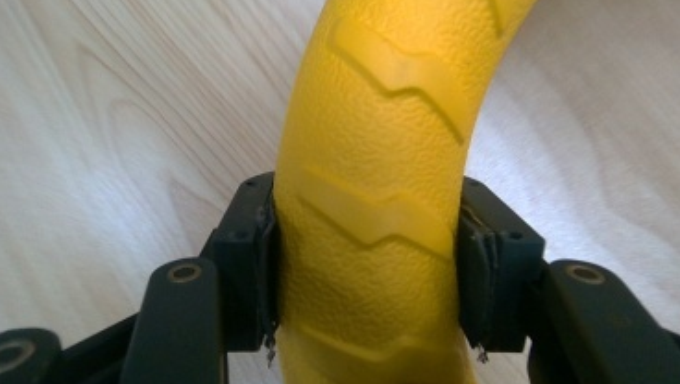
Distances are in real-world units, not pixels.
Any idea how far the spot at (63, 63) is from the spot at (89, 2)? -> about 2.9 centimeters
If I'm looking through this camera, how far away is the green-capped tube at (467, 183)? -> I don't see any green-capped tube in this image.
